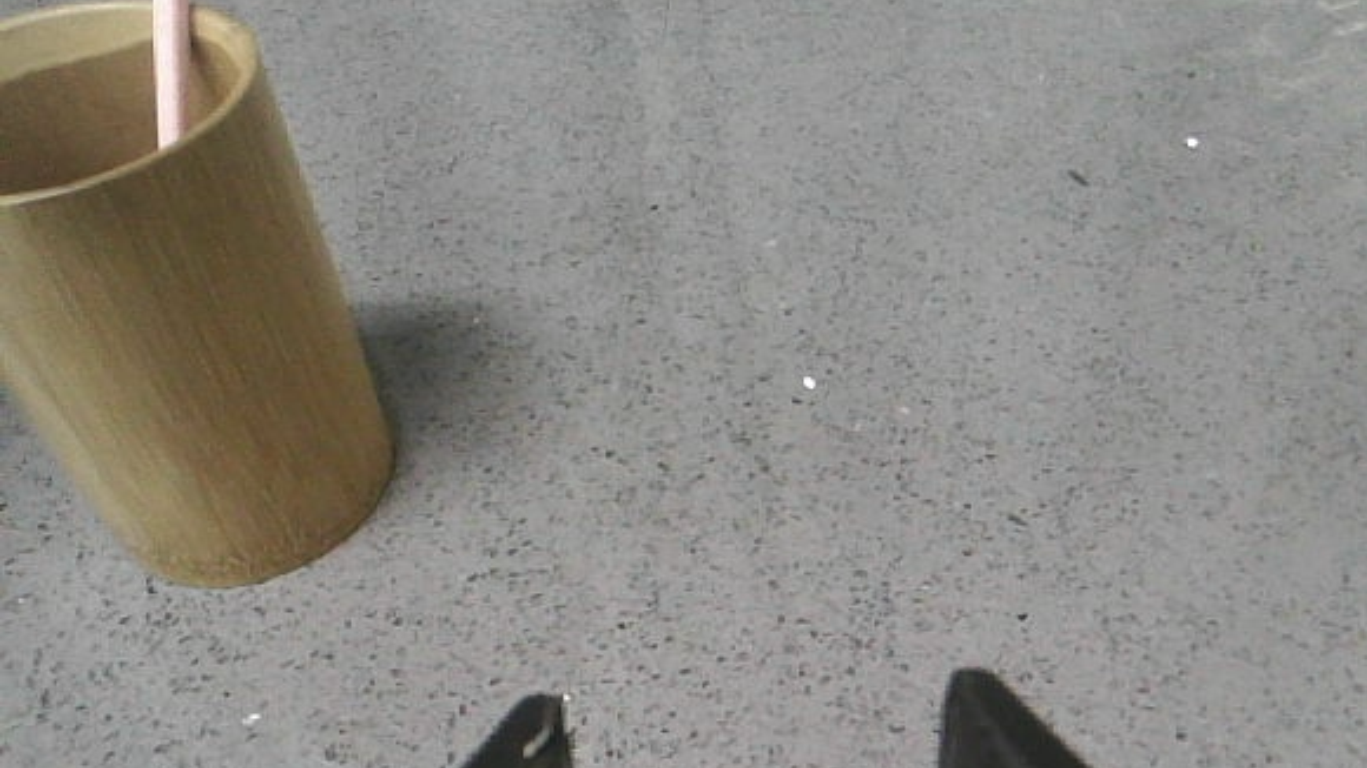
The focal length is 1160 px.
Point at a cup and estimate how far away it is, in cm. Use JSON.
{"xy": [180, 352], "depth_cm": 25.6}
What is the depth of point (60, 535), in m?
0.33
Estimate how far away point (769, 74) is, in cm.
49.7
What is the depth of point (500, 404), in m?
0.37
